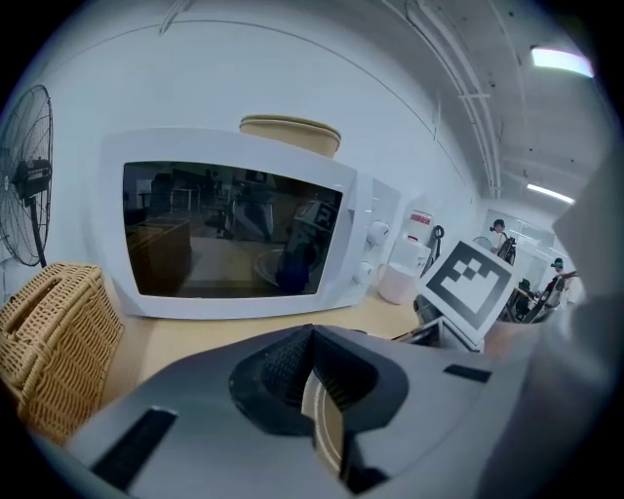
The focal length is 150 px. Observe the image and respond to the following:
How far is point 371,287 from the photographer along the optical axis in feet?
1.41

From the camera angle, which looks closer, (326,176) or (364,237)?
(326,176)

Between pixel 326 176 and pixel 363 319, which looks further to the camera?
pixel 363 319

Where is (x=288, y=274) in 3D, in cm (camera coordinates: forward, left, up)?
(21.1, 3.5, -3.4)

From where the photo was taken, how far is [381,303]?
1.161 feet

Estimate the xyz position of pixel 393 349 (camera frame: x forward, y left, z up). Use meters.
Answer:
(0.066, -0.044, -0.054)

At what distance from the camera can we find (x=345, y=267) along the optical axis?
0.22 m

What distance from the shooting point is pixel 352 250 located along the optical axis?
0.683ft

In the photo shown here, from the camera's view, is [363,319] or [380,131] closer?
[363,319]

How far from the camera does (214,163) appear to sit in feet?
0.39

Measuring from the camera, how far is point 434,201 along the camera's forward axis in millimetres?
1206

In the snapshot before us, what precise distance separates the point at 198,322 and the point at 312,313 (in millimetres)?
201

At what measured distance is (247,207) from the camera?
15.4 cm

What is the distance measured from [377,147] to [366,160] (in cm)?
18.3

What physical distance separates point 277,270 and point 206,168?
0.494 feet

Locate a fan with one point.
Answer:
(28, 185)

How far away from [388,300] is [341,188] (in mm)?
329

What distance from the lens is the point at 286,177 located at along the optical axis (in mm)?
156
